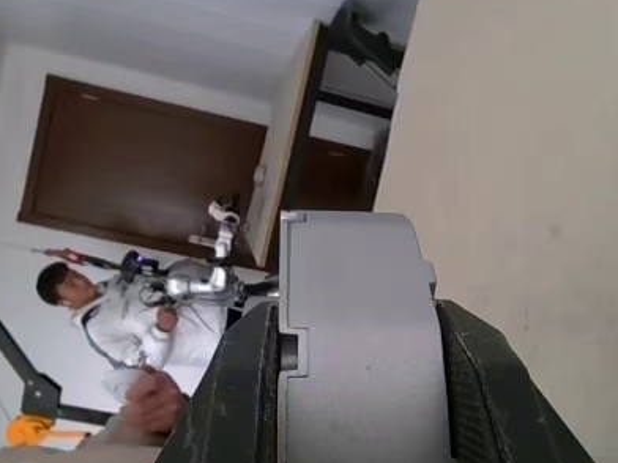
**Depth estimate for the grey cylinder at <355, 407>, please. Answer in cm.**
8.1 cm.

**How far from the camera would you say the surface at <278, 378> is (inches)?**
Its depth is about 3.2 in.

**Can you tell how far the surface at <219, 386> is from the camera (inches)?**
Close to 2.9 in.

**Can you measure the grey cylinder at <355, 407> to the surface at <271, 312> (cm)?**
Just about 1.9 cm.

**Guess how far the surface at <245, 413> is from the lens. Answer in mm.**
It's about 70 mm away.

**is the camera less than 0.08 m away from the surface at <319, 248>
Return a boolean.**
false

